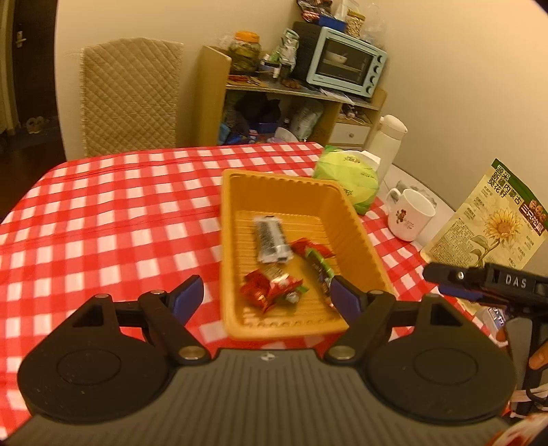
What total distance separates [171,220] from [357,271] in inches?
11.72

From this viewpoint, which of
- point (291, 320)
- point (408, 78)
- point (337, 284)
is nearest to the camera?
point (337, 284)

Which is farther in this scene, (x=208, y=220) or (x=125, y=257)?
(x=208, y=220)

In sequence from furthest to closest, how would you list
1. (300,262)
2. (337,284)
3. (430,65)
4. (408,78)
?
(408,78)
(430,65)
(300,262)
(337,284)

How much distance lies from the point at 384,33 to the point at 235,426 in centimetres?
156.3

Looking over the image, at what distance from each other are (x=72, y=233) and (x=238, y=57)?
3.339 feet

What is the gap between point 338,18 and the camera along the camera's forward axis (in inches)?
38.19

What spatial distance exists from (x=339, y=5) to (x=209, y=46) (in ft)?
2.319

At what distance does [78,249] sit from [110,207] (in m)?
0.098

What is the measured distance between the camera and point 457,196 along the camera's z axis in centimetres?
94.8

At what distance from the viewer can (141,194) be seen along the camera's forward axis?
414 millimetres

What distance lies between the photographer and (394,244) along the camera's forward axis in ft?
1.553

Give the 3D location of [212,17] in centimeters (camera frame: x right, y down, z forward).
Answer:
(-25.8, -93.7, 91.2)

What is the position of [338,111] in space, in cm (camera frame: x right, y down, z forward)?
(35.1, -51.7, 115.3)

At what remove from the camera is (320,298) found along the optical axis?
343mm

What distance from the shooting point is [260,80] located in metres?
0.983

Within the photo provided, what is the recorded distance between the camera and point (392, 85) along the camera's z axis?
1130 mm

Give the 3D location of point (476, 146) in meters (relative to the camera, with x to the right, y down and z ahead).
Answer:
(0.924, -0.309, 0.810)

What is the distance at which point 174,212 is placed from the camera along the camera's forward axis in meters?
0.398

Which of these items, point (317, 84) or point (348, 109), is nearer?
point (317, 84)

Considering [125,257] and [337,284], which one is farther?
[125,257]

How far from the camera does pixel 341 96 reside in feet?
3.733

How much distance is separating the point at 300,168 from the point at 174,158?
0.947ft
